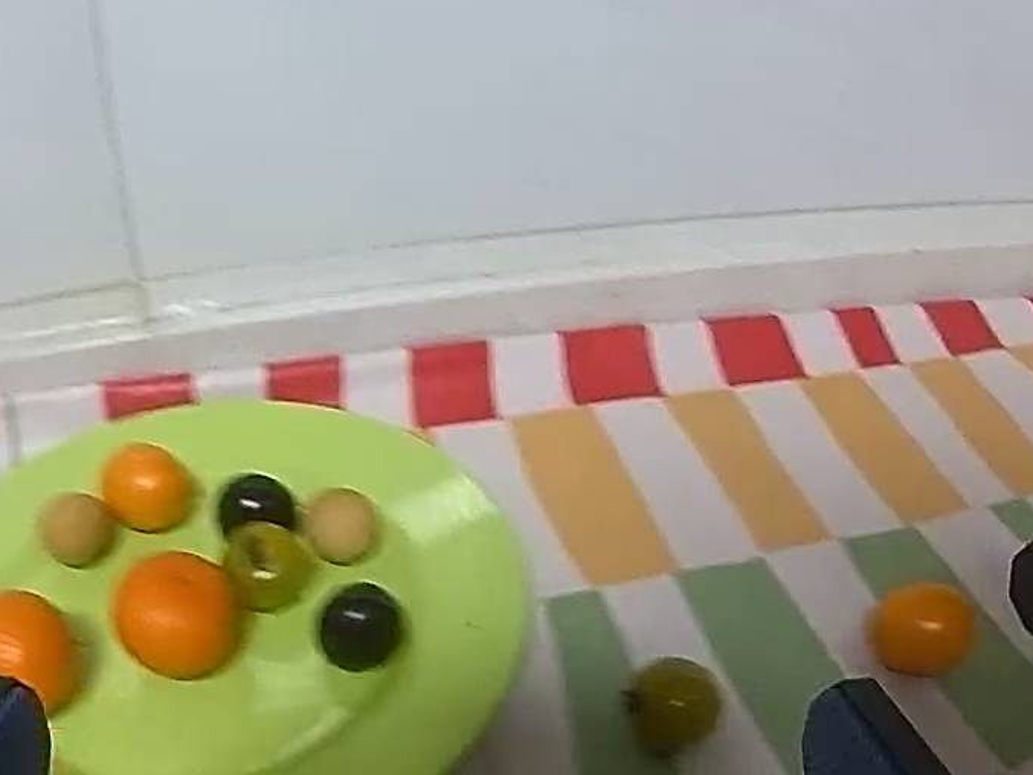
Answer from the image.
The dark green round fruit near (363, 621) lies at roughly twenty-eight centimetres from the camera.
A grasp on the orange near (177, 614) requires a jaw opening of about four centimetres.
